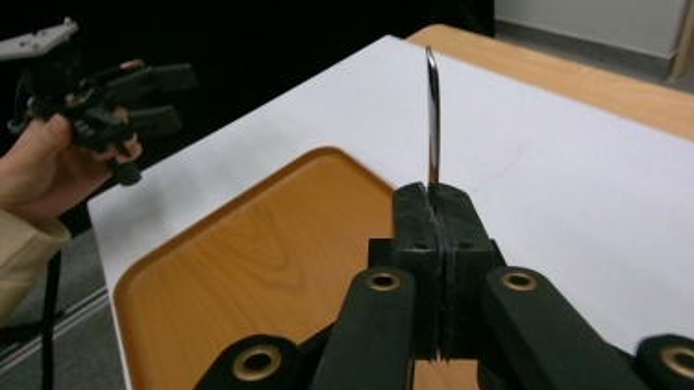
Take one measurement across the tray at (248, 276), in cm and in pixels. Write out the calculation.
Physical size ≈ 26.6 cm
Edges: (126, 361), (390, 190)
Size in the image = √((390 - 126)² + (361 - 190)²) = 315 px
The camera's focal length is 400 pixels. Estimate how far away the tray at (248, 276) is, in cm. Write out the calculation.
Depth = focal length × physical size / size in the image = 400 × 26.6 / 315 = 33.8 cm
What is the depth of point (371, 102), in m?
0.530
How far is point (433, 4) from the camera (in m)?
1.405
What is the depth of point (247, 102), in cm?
116.5
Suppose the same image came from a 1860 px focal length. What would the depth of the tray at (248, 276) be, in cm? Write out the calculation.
Depth = focal length × physical size / size in the image = 1860 × 26.6 / 315 = 157.1 cm
